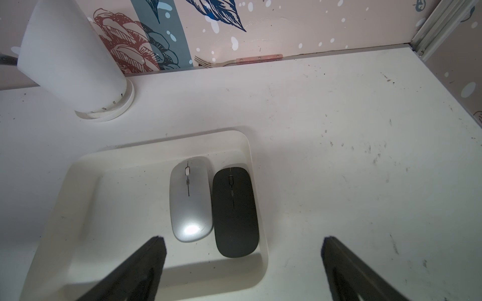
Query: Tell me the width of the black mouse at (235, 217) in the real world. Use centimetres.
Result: ~5.9cm
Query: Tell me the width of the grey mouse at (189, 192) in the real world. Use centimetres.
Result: ~5.7cm
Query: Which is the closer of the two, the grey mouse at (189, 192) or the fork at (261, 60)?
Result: the grey mouse
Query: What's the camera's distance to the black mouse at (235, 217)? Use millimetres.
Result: ~221mm
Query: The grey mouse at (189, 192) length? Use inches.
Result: ~4.3in
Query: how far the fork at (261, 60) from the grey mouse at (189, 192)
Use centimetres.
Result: ~35.9cm
